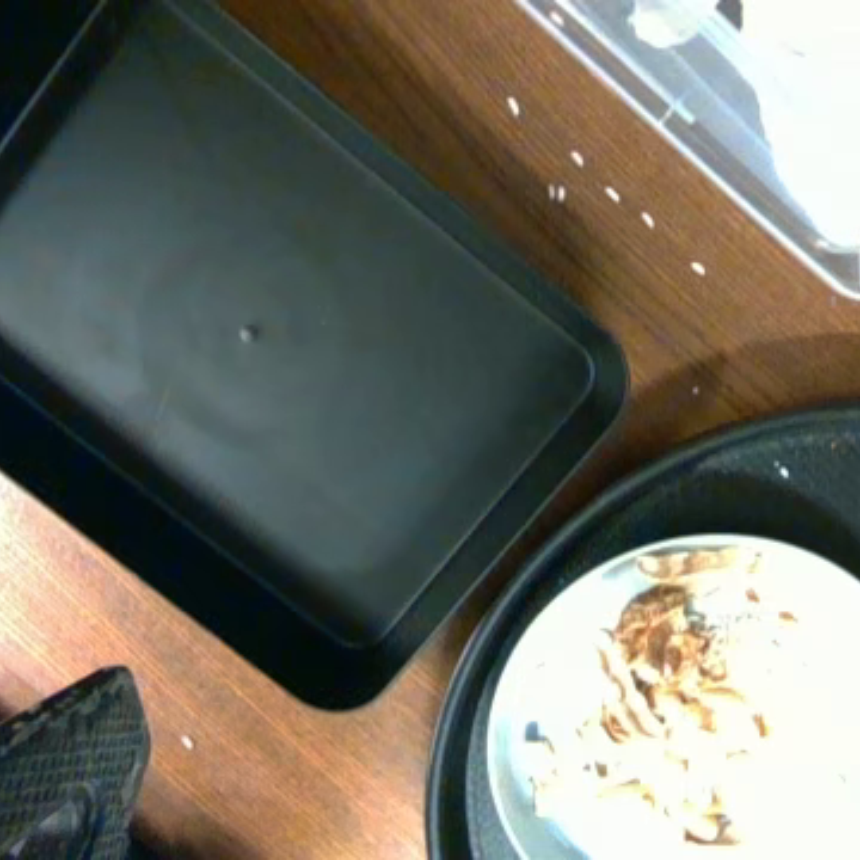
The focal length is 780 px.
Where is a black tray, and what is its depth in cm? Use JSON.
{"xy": [134, 263], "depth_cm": 32.3}
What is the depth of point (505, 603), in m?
0.32
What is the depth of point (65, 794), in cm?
7.9
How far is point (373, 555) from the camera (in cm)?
33.9
